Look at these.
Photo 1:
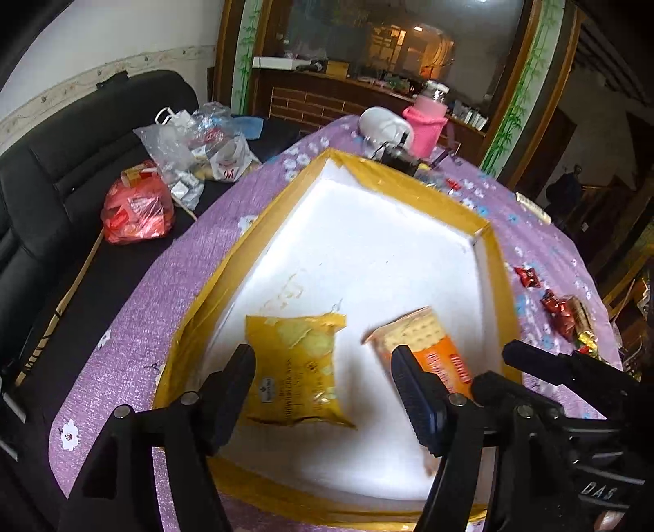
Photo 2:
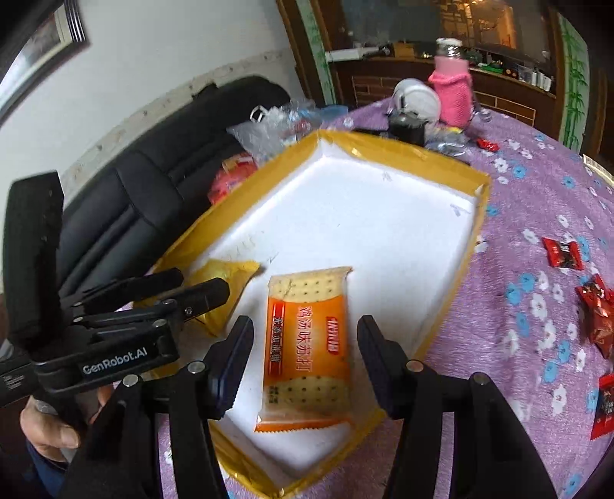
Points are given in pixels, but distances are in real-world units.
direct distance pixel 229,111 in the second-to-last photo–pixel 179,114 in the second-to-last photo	22.5 centimeters.
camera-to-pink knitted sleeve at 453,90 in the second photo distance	28.0 centimeters.
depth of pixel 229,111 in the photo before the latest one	85.8 centimeters.
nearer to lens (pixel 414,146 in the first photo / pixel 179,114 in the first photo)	Pixel 414,146 in the first photo.
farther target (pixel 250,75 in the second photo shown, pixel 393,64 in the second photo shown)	Pixel 250,75 in the second photo shown.
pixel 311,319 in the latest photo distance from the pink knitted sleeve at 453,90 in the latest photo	45.3 centimeters.
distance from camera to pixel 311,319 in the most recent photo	16.0 centimeters.
